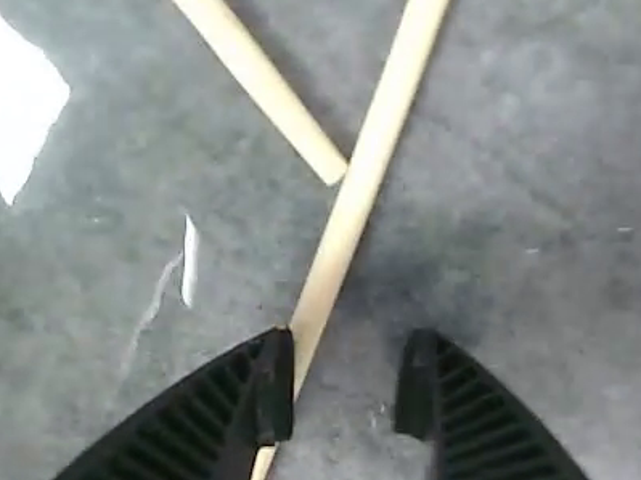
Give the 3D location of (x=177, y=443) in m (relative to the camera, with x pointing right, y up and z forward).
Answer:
(-0.019, -0.027, 0.098)

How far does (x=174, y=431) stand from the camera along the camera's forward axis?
100 millimetres

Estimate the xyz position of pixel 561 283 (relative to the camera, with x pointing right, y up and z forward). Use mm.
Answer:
(40, -7, 119)

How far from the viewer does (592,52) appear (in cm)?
10.6

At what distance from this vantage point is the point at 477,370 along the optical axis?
11.0cm

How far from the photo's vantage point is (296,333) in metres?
0.123

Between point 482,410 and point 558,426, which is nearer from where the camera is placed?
point 482,410

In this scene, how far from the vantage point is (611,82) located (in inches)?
4.24

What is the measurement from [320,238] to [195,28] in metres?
0.037

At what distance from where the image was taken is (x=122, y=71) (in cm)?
11.0

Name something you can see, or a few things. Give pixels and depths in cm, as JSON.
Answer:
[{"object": "chopstick", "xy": [399, 90], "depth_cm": 10.7}]

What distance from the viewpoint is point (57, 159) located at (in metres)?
0.115

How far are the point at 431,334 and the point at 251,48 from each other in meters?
0.055

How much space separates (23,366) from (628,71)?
0.362 feet

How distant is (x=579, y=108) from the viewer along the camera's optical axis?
0.109m

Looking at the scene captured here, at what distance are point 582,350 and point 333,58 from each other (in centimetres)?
6.5

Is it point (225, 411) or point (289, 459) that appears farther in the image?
point (289, 459)
